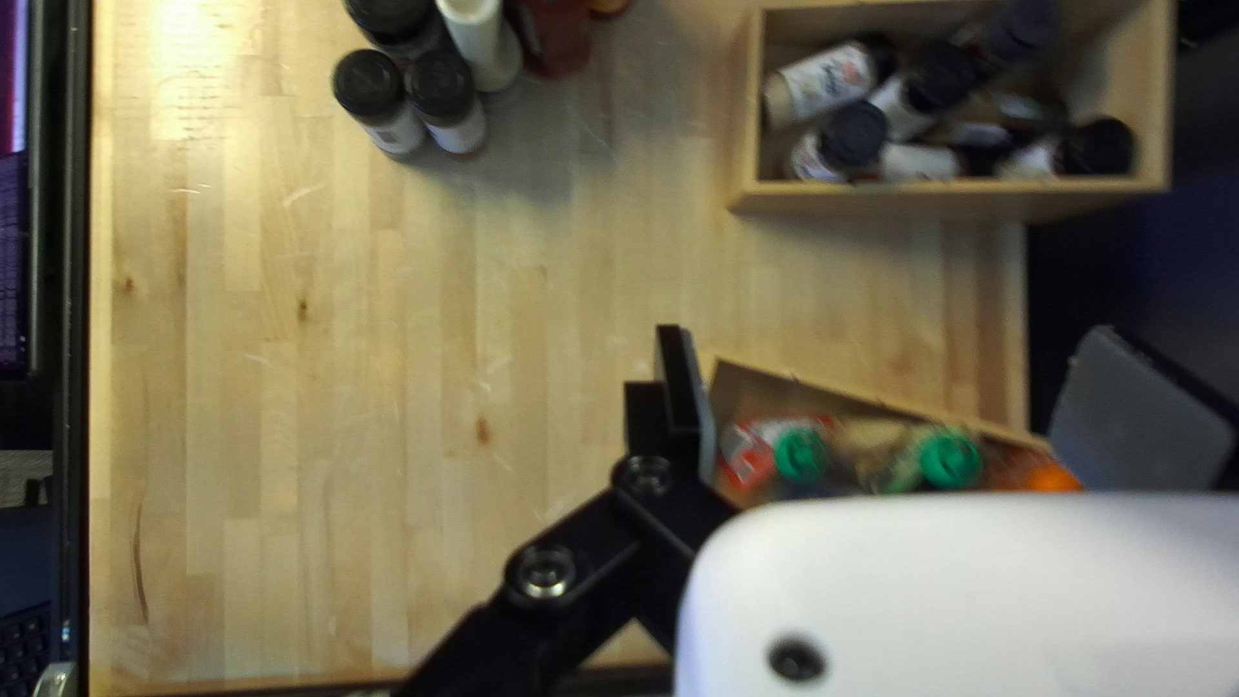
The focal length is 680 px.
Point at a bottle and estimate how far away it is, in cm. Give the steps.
Pixel: (828, 80)
Opposite edges: (763, 105), (893, 54)
Size in the image = sqrt((893 - 763)^2 + (105 - 54)^2) = 140 px
Real size: about 10.7 cm
Depth = focal length * real size / size in the image = 680 * 10.7 / 140 = 52.0 cm
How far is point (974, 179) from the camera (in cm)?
53.5
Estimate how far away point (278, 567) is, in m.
0.54
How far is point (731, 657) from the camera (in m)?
0.07
